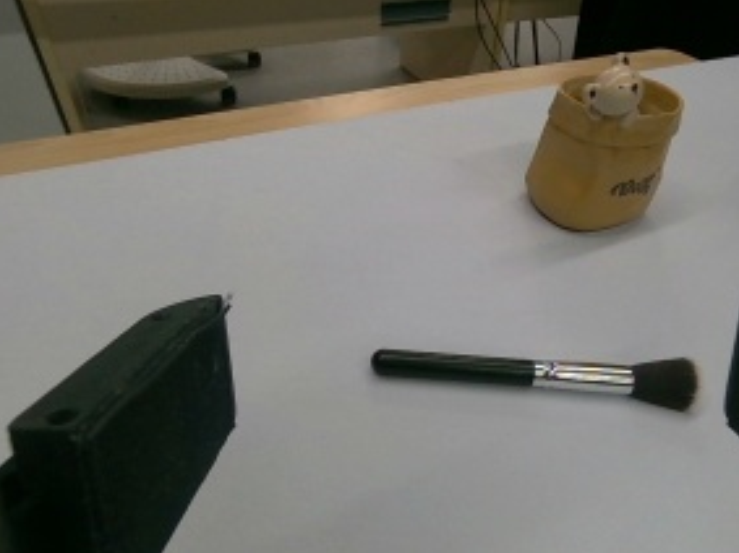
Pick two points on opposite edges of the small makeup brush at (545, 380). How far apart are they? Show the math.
Actual size ≈ 13.4 cm
Edge pixels: (397, 376), (695, 385)
Apparent size = √((695 − 397)² + (385 − 376)²) = 298 px
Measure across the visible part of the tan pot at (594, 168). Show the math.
Actual size ≈ 7.7 cm
Edge pixels: (543, 132), (662, 171)
Apparent size = √((662 − 543)² + (171 − 132)²) = 125 px
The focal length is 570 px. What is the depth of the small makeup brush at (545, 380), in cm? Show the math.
Distance = focal length × actual size / apparent size = 570 × 13.4 / 298 = 25.6 cm
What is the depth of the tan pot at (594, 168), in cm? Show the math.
Distance = focal length × actual size / apparent size = 570 × 7.7 / 125 = 35.1 cm
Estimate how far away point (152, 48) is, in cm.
131.7
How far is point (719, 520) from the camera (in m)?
0.218
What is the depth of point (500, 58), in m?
1.713
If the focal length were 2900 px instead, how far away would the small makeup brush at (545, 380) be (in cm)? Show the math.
Distance = focal length × actual size / apparent size = 2900 × 13.4 / 298 = 130.4 cm
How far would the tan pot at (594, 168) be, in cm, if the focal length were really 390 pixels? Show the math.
Distance = focal length × actual size / apparent size = 390 × 7.7 / 125 = 24.0 cm
